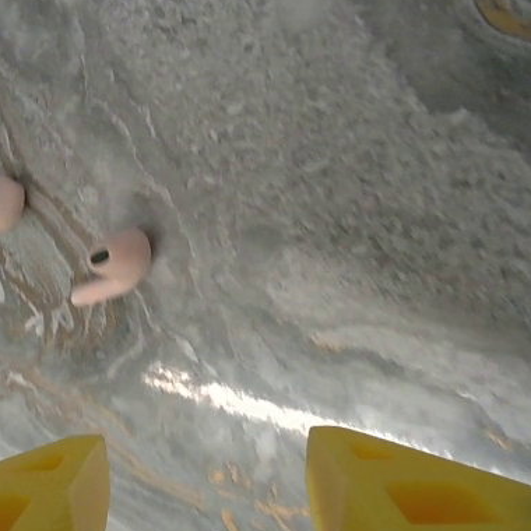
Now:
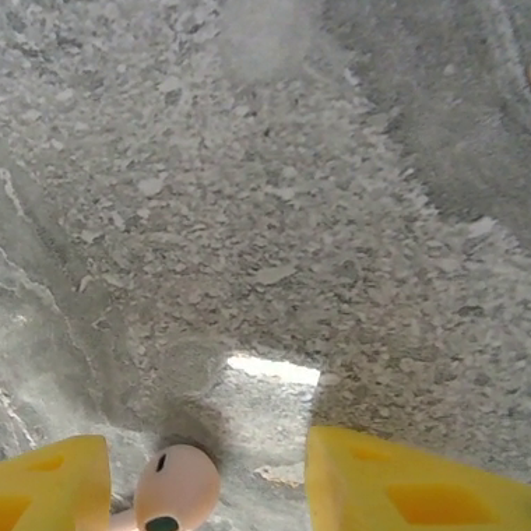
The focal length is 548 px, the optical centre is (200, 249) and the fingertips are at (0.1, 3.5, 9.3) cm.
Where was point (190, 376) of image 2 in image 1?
[259, 253]
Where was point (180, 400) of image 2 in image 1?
[252, 273]
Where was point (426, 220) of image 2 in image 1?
[419, 115]
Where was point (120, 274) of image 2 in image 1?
[214, 174]
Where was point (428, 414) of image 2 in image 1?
[437, 277]
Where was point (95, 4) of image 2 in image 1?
out of view
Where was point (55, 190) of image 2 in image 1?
[175, 117]
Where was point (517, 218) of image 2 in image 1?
[485, 107]
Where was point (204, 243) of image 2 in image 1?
[268, 146]
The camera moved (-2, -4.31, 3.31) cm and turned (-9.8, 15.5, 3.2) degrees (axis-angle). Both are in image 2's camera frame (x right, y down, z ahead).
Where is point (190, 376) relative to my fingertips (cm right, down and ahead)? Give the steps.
Same point in image 1: (259, 253)
Lens distortion: small
With the camera's turn undone = (259, 253) rotated by (9.8, -15.5, -3.2) degrees = (107, 158)
Shift in y = 158 - 376 = -218 px
Pixels from centre = 158 - 249 = -91 px
Depth = (focal length * move down - pixels from centre * move ahead) / shift = (548 * (-4.31) - (-91) * 3.31) / (-218) = (-2361.88 - (-301.21)) / (-218) = -2060.67 / (-218) = 9.5 cm
Right of the camera = (x - centre x) * depth / focal length = (190 - 200) * 9.5 / 548 = -0.2 cm
Down from the camera = (y - centre y) * depth / focal length = (376 - 249) * 9.5 / 548 = 2.2 cm
Offset = (right, down, depth) - fingertips = (-0.2, 2.2, 9.5) - (0.1, 3.5, 9.3) = (-0.3, -1.3, 0.2) cm
Would the fingertips close on that exact spot? maybe
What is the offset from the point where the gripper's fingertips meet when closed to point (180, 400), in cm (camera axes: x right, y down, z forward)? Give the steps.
Same point in image 1: (252, 273)
Lens distortion: small
With the camera's turn undone = (252, 273) rotated by (9.8, -15.5, -3.2) degrees = (101, 179)
Shift in y = 179 - 400 = -221 px
Pixels from centre = 179 - 249 = -70 px
Depth = (focal length * move down - pixels from centre * move ahead) / shift = (548 * (-4.31) - (-70) * 3.31) / (-221) = (-2361.88 - (-231.7)) / (-221) = -2130.18 / (-221) = 9.6 cm
Right of the camera = (x - centre x) * depth / focal length = (180 - 200) * 9.6 / 548 = -0.4 cm
Down from the camera = (y - centre y) * depth / focal length = (400 - 249) * 9.6 / 548 = 2.6 cm
Offset = (right, down, depth) - fingertips = (-0.4, 2.6, 9.6) - (0.1, 3.5, 9.3) = (-0.5, -0.9, 0.3) cm
Would the fingertips close on that exact spot? maybe
